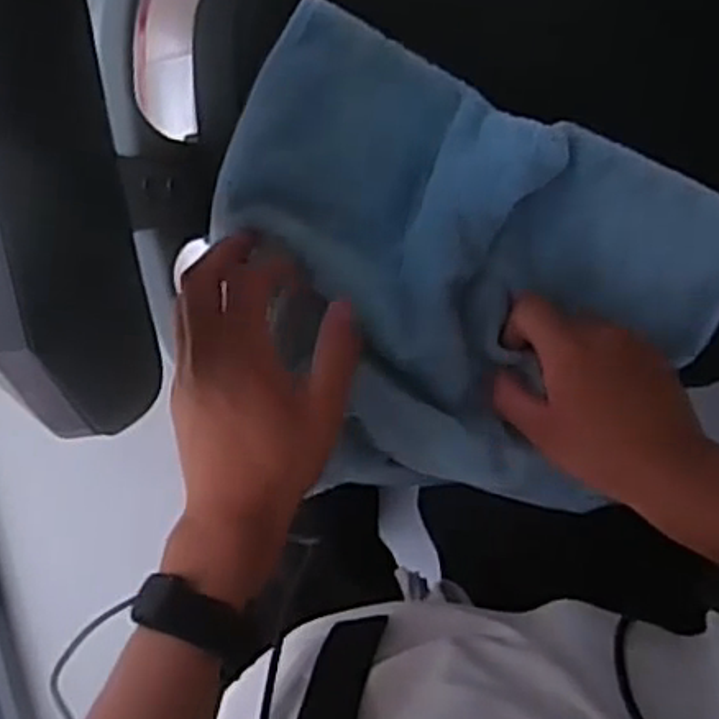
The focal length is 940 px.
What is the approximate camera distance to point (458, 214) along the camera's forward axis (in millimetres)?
474

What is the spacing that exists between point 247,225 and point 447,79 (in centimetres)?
13.1

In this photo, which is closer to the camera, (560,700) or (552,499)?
(560,700)

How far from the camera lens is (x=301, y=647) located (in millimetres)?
538

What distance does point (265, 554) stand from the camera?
423mm

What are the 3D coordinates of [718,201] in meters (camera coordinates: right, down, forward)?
(0.198, -0.088, 0.521)

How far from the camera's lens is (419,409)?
50.1cm

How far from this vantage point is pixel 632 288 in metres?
0.52

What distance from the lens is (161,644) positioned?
40.9 cm

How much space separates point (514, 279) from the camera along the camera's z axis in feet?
1.65

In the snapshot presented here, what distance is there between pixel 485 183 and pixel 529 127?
35 millimetres

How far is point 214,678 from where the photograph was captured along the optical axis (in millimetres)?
416

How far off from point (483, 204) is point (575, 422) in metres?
0.12

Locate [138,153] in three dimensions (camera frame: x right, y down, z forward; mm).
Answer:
(-123, -115, 520)

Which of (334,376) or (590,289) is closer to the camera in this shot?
(334,376)

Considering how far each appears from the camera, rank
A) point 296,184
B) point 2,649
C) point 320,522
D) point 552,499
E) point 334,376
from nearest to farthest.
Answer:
1. point 334,376
2. point 296,184
3. point 552,499
4. point 320,522
5. point 2,649

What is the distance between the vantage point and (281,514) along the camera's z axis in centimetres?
42.8

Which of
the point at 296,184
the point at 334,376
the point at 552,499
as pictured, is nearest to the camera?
the point at 334,376

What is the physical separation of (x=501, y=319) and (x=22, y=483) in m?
1.00

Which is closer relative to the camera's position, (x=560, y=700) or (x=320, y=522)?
(x=560, y=700)

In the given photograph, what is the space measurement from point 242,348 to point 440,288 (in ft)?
0.36

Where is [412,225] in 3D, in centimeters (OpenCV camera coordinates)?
(2.7, -6.9, 48.4)
